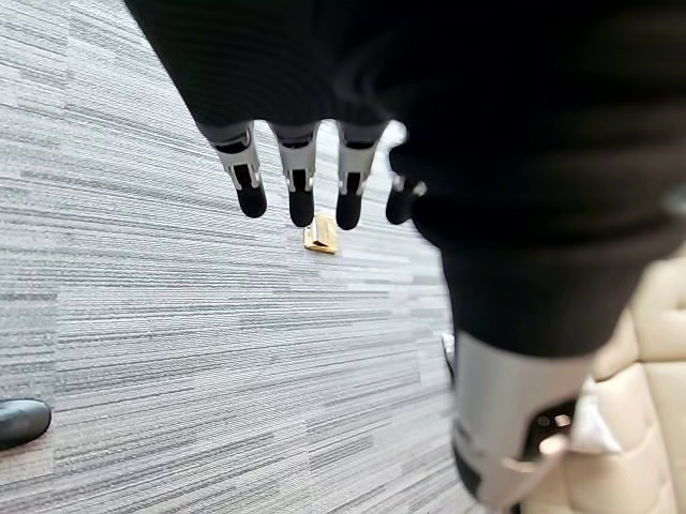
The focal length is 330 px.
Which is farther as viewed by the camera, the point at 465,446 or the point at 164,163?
the point at 164,163

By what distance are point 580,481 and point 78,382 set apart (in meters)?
1.380

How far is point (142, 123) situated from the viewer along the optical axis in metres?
0.625

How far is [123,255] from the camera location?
577 mm

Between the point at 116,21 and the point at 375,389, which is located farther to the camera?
the point at 375,389

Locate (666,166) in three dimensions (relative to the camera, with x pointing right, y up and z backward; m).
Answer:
(0.041, 0.014, -0.043)

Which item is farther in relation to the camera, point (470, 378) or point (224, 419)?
point (224, 419)

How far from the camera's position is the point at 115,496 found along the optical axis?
20.32 inches

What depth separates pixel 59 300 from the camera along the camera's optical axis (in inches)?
20.14

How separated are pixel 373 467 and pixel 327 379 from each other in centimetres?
26.8

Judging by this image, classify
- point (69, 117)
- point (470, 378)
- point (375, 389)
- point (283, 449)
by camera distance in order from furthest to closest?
point (375, 389) > point (283, 449) > point (69, 117) > point (470, 378)

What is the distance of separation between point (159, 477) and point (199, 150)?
1.996 ft

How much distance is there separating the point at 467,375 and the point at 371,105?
5.8 centimetres

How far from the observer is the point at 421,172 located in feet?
0.204

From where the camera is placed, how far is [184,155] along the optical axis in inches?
26.34

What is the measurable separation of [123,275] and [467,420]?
2.125ft

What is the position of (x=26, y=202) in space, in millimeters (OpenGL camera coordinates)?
(-491, 113, -506)

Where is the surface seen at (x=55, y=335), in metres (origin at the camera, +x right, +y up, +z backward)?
(-0.441, -0.087, -0.502)

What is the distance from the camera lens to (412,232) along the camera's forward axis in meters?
1.139

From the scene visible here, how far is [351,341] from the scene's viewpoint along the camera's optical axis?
0.878m

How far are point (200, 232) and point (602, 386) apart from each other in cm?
124.2

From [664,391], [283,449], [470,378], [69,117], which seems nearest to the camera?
[470,378]

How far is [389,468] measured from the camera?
2.922ft
